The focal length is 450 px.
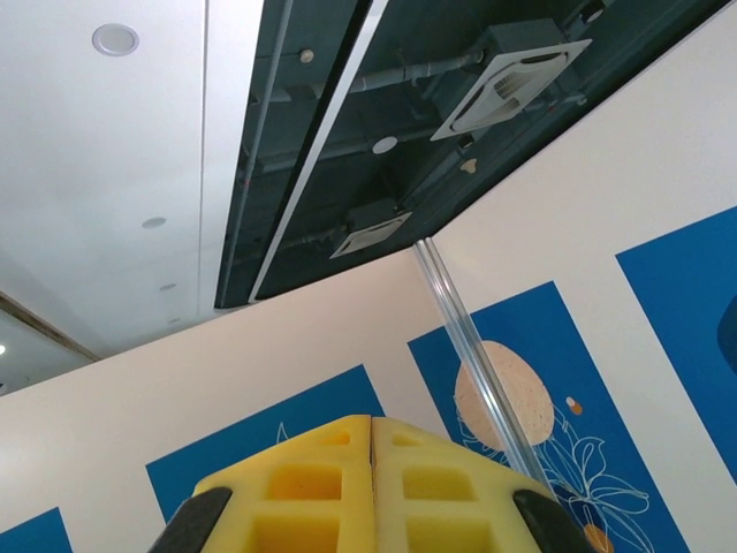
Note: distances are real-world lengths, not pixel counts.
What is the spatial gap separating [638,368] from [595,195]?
263 millimetres

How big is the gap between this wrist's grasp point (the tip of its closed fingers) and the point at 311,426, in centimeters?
78.0

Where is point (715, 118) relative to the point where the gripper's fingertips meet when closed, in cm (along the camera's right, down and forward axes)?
(38.1, -20.7, 39.6)

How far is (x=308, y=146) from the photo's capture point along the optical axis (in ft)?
9.195

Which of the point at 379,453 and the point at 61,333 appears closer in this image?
the point at 379,453

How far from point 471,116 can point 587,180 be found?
315.9cm

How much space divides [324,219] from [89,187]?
2.934m

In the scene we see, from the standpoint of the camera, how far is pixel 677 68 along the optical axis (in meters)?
0.508

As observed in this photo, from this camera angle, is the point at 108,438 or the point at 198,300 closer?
the point at 108,438

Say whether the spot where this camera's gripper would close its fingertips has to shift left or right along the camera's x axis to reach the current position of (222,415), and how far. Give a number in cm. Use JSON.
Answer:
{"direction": "left", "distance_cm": 25.0}

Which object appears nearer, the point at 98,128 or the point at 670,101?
the point at 670,101

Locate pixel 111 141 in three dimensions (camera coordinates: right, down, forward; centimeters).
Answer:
(-108.0, -57.3, 189.9)

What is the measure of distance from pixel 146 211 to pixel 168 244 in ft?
1.887

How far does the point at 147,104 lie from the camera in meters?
1.822

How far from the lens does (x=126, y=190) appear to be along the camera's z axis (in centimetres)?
227.5

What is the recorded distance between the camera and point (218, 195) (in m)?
2.810

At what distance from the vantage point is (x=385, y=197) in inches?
200.38

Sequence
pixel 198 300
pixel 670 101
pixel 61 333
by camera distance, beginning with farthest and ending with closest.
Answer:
1. pixel 198 300
2. pixel 61 333
3. pixel 670 101

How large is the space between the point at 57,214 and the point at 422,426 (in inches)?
83.80

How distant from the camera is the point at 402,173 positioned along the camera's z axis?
466.4cm

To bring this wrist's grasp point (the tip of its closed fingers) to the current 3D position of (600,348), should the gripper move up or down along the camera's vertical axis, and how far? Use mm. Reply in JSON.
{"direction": "down", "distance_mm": 80}

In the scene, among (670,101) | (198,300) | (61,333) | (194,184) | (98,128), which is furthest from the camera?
(198,300)

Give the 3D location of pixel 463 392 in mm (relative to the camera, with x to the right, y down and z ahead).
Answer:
(204, 243, 950)

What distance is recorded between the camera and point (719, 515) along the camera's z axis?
0.626 meters

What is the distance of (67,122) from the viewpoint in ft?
5.548

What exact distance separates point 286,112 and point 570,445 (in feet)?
8.171

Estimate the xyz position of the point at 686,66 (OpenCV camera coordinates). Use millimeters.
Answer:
(358, -235, 500)
